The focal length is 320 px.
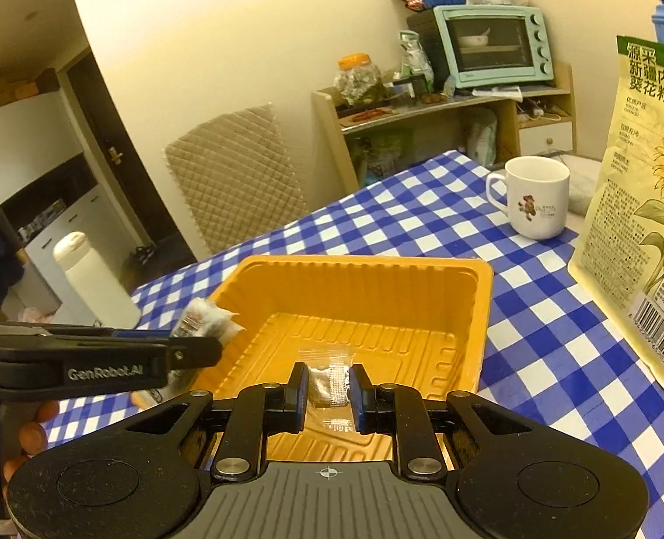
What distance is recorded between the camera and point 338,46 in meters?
1.034

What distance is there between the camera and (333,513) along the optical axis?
4.2cm

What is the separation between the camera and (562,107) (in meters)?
0.887

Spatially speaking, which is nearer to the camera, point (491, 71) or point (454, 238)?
point (454, 238)

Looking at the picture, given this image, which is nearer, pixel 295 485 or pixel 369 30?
pixel 295 485

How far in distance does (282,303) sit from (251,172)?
0.865m

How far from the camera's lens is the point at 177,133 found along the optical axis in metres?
1.120

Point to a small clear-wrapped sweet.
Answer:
[326,382]

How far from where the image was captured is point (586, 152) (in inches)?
35.29

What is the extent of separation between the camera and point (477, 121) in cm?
105.8

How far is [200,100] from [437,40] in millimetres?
877

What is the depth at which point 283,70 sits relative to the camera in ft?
3.480

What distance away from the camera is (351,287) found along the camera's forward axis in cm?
31.9

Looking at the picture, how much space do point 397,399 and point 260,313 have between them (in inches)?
12.08

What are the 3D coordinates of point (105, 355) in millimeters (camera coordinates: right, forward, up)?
(-86, 99, -31)

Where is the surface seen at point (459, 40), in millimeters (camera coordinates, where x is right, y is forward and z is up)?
(409, 811, 753)

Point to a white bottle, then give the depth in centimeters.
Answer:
(93, 283), 40.8 centimeters

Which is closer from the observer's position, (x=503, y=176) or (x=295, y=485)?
(x=295, y=485)

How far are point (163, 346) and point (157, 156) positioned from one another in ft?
4.299

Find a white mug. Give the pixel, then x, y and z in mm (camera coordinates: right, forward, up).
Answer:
(537, 196), at (229, 308, 86)
